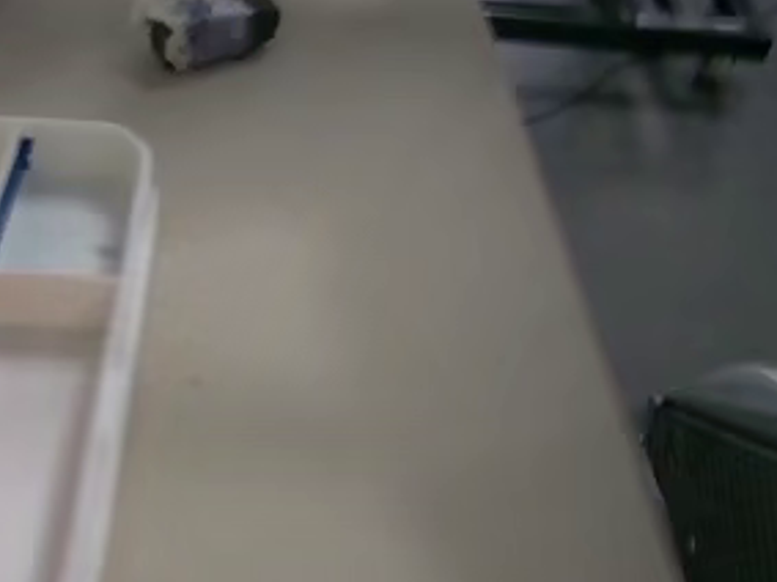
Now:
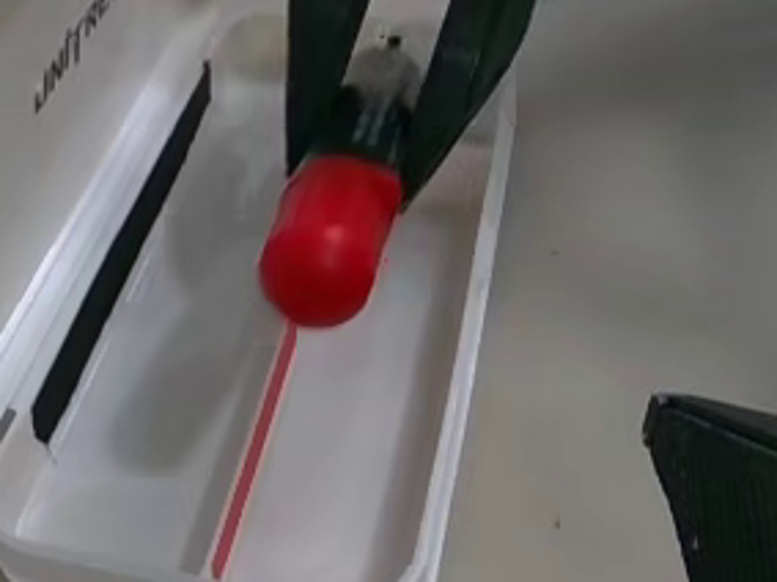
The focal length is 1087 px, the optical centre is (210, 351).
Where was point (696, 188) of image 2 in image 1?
[337, 298]
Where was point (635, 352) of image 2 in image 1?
[277, 492]
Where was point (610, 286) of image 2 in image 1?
[253, 416]
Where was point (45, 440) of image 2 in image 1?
out of view
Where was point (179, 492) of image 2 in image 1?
out of view
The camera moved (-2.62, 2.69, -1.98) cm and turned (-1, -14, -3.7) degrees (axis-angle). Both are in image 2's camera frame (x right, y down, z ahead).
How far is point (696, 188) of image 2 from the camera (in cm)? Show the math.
In image 1: (337, 298)
Lens distortion: small
With the camera's turn undone = (337, 298) rotated by (1, 14, 3.7) degrees = (624, 293)
Parallax in y = 293 - 188 = 105 px
Pixels from centre = 293 - 351 = -58 px
Depth = (focal length × move down - pixels from centre × move ahead) / parallax = (1087 × 2.69 - (-58) × (-1.98)) / 105 = (2924.03 - 114.84) / 105 = 2809.19 / 105 = 26.8 cm
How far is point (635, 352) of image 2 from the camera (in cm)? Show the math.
In image 1: (277, 492)
Lens distortion: small
With the camera's turn undone = (277, 492) rotated by (1, 14, 3.7) degrees = (543, 492)
Parallax in y = 492 - 352 = 140 px
Pixels from centre = 492 - 351 = 141 px
Depth = (focal length × move down - pixels from centre × move ahead) / parallax = (1087 × 2.69 - 141 × (-1.98)) / 140 = (2924.03 - (-279.18)) / 140 = 3203.21 / 140 = 22.9 cm
